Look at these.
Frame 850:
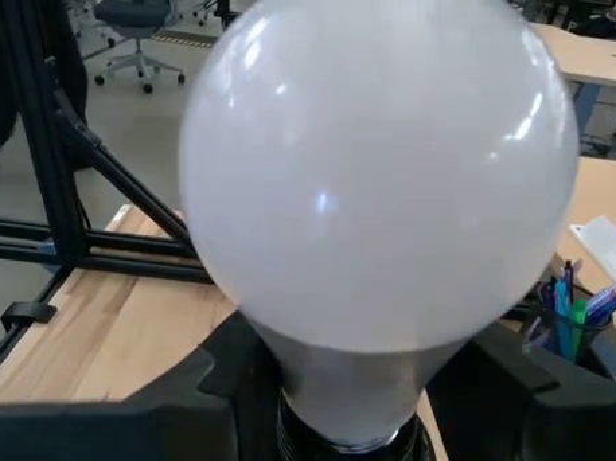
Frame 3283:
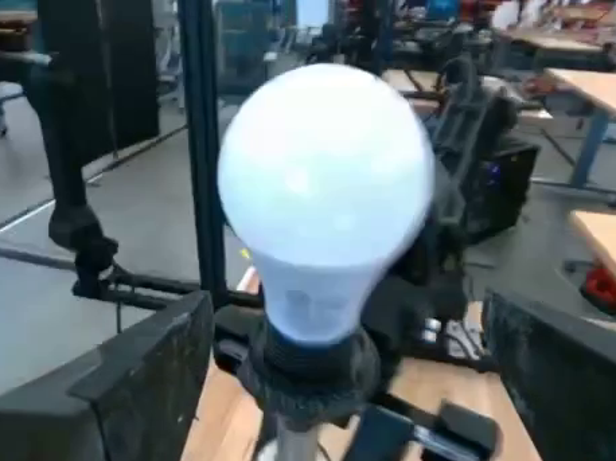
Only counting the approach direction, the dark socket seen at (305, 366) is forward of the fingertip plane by 2.0 inches.
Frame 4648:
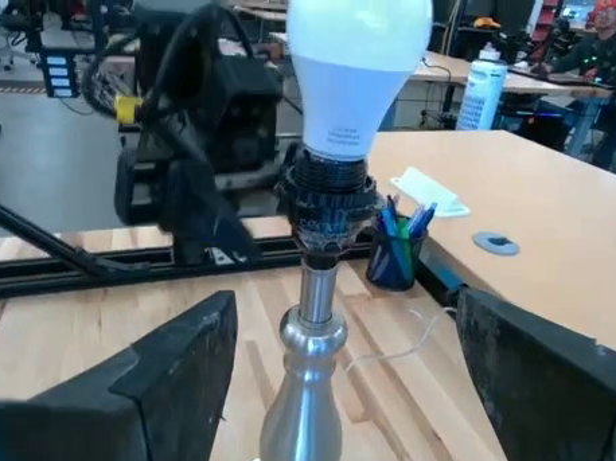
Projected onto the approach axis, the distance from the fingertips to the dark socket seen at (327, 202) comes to 3.6 inches.
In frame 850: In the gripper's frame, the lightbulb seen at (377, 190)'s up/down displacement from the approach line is 1.7 inches up.
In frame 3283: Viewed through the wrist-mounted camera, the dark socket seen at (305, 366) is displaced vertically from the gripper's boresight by 2.1 inches down.
